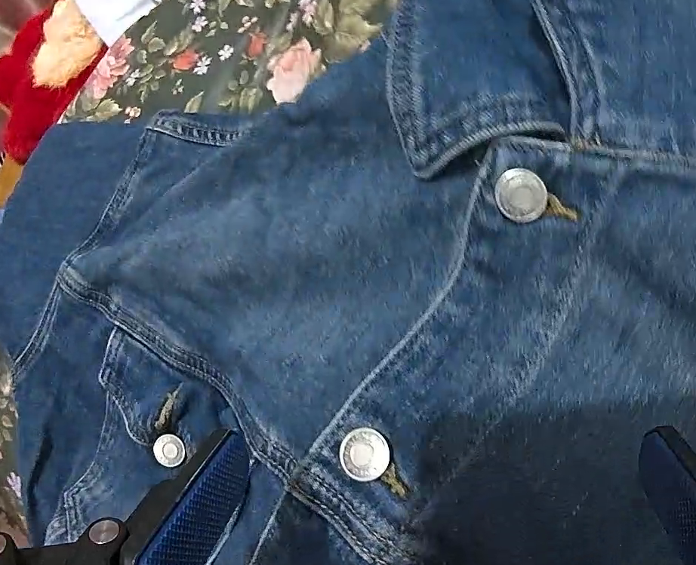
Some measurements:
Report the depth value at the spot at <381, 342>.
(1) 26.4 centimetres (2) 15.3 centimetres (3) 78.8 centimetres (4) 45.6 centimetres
(2) 15.3 centimetres
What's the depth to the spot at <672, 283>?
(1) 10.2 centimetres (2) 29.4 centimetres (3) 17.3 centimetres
(1) 10.2 centimetres
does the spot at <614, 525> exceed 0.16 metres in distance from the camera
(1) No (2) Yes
(1) No
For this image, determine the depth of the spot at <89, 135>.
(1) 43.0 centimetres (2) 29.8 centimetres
(2) 29.8 centimetres
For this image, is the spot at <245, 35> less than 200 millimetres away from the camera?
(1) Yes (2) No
(2) No
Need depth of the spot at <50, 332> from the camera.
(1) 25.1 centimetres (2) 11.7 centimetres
(1) 25.1 centimetres
